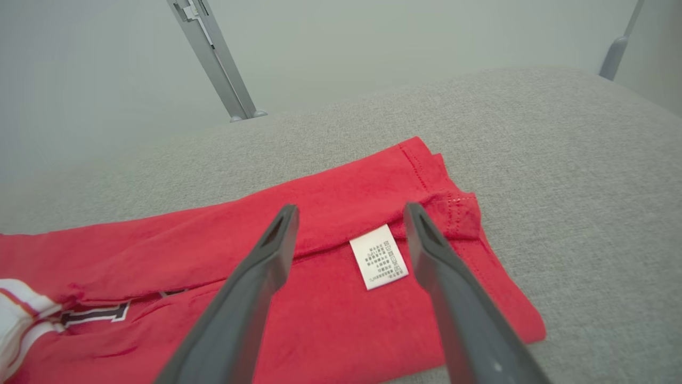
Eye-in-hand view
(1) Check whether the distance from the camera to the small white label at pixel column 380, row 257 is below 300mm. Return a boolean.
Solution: True
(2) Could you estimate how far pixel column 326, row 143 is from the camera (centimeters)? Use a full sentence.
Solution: Looking through the camera, pixel column 326, row 143 is about 27.4cm away.
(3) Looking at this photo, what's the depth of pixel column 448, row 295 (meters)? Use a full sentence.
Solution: The camera is separated from pixel column 448, row 295 by 0.068m.
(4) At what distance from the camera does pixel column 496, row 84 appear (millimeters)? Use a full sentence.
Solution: Looking through the camera, pixel column 496, row 84 is about 310mm away.
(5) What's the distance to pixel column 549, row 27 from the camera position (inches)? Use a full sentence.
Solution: Pixel column 549, row 27 has a depth from the camera of 23.1in.
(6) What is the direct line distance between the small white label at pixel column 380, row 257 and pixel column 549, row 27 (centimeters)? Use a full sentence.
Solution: The actual distance between the small white label at pixel column 380, row 257 and pixel column 549, row 27 is close to 76.3cm.
